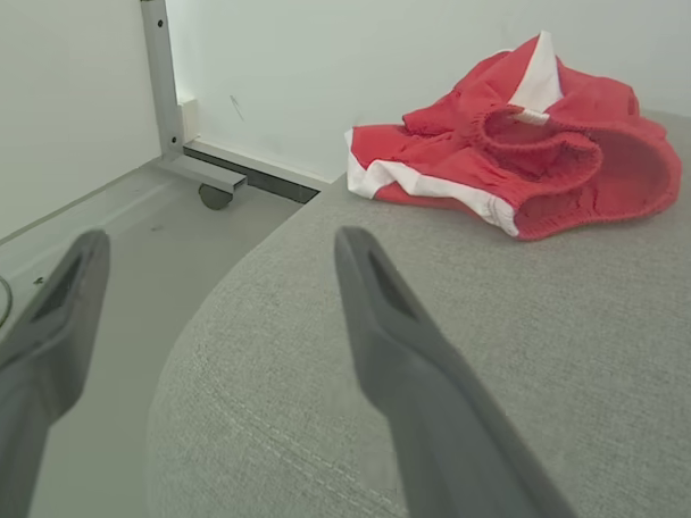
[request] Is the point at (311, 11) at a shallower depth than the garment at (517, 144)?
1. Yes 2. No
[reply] 2
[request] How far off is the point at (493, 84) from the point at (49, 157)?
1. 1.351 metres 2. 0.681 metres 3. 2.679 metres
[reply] 2
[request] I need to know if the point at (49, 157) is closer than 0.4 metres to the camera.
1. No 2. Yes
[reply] 1
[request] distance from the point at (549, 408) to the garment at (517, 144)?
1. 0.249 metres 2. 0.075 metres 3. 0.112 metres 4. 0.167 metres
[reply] 4
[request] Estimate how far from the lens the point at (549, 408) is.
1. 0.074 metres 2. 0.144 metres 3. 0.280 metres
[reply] 3
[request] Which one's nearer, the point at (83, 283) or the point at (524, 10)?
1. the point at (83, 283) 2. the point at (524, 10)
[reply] 1
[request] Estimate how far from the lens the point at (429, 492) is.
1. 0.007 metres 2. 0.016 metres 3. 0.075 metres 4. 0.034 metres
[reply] 3
